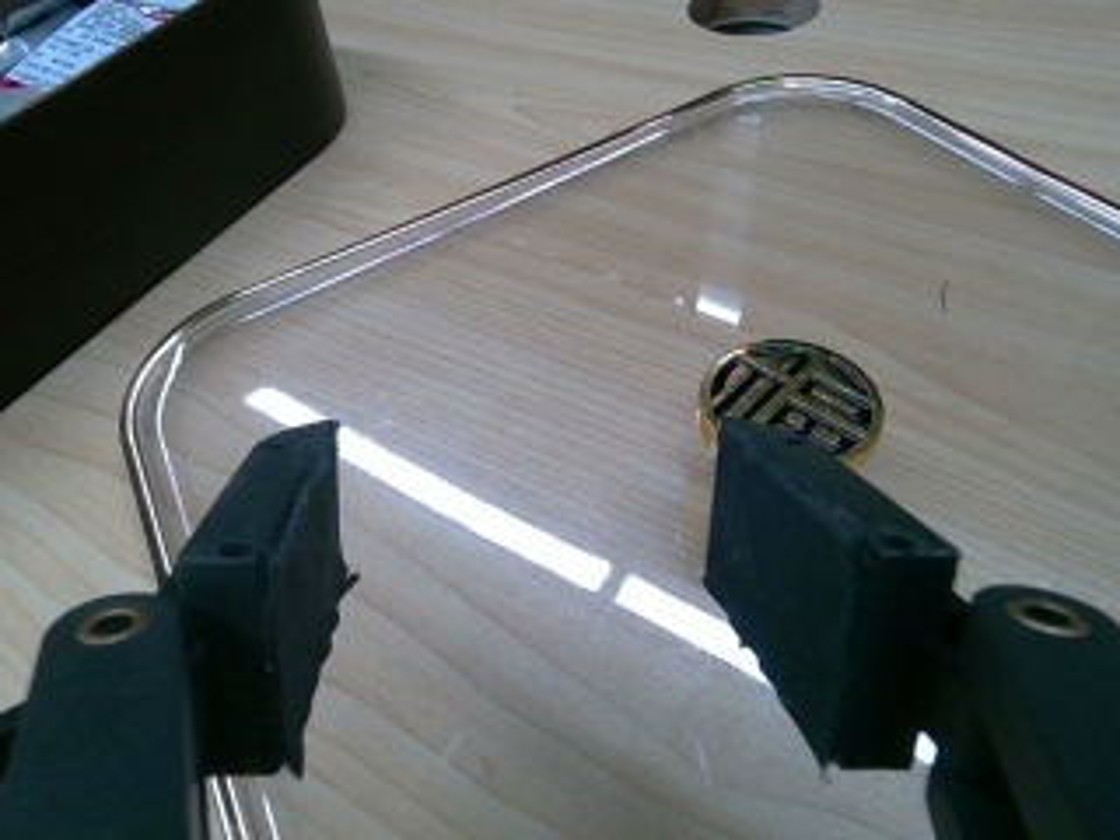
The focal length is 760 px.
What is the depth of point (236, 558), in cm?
7.0
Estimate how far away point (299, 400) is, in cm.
20.1
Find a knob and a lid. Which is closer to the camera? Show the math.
Knob: at (792, 393), depth ≈ 14.5 cm
Lid: at (509, 295), depth ≈ 21.6 cm
Comparison: 14.5 < 21.6
Closer: knob
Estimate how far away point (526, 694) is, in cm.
14.4
